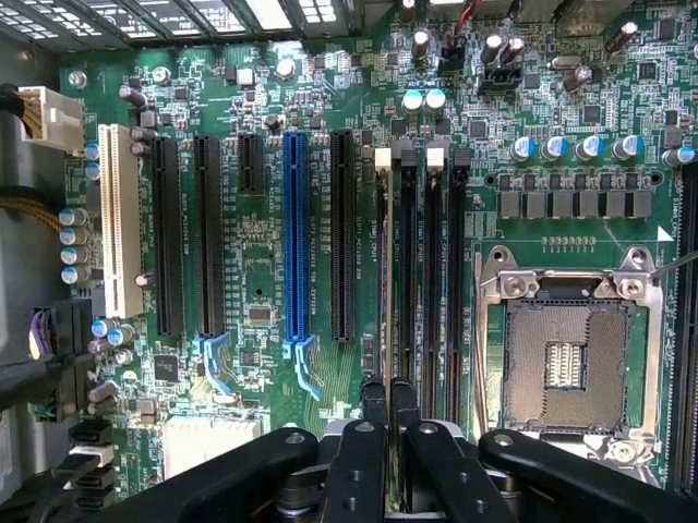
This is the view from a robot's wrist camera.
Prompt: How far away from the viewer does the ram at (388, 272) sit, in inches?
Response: It's roughly 7 in from the lens.

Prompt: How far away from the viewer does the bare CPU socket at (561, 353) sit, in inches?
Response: It's roughly 7 in from the lens.

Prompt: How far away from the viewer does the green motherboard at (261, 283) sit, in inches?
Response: It's roughly 8 in from the lens.

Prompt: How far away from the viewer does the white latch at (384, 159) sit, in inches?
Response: It's roughly 7 in from the lens.

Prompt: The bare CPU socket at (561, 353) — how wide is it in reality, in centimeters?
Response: 5 cm, roughly.

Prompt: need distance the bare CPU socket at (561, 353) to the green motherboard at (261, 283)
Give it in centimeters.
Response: Best guess: 14 cm.

